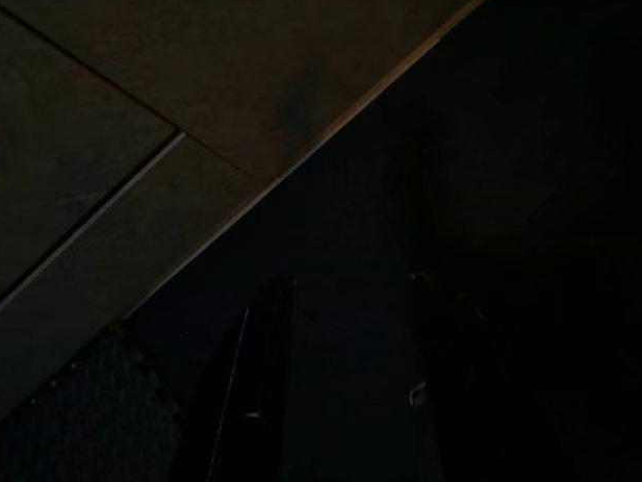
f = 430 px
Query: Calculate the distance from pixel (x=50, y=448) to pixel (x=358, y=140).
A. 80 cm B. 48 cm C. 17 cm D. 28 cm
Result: A
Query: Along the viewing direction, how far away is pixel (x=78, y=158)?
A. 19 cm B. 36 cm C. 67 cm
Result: B
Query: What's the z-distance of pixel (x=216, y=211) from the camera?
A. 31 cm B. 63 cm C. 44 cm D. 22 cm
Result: B
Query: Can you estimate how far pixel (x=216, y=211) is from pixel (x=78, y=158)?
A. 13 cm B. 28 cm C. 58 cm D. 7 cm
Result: B
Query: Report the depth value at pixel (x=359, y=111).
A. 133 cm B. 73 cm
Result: B
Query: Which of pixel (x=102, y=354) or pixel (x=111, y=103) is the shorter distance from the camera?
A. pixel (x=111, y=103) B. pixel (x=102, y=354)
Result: A
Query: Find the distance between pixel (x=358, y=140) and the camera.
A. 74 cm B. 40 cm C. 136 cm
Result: A
